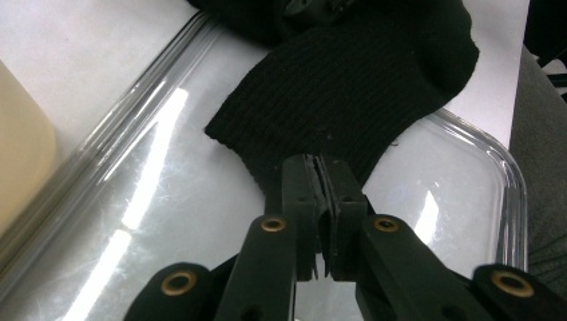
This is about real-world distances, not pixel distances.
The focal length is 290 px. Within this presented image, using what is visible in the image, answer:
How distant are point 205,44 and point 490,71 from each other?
7.48 inches

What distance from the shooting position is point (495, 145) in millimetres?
169

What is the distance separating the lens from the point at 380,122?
125mm

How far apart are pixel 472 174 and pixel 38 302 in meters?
0.202

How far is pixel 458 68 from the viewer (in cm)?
15.4

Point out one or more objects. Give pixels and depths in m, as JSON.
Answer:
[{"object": "tray", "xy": [468, 201], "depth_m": 0.155}, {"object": "sock", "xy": [348, 86], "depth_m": 0.117}]

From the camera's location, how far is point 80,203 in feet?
0.352

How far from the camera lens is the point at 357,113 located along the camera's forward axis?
118 millimetres

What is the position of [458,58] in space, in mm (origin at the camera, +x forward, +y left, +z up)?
(153, -92, 54)

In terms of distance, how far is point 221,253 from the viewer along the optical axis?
11.4cm

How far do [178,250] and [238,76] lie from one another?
0.279 ft

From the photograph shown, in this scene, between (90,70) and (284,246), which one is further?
(90,70)

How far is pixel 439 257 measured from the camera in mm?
138

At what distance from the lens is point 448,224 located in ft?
0.481

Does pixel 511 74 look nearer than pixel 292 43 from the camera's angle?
No

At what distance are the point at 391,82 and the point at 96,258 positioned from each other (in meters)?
0.140

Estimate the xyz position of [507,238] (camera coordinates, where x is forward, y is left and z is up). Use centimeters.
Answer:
(15.1, -11.8, -4.1)

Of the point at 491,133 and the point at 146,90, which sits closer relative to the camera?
the point at 146,90
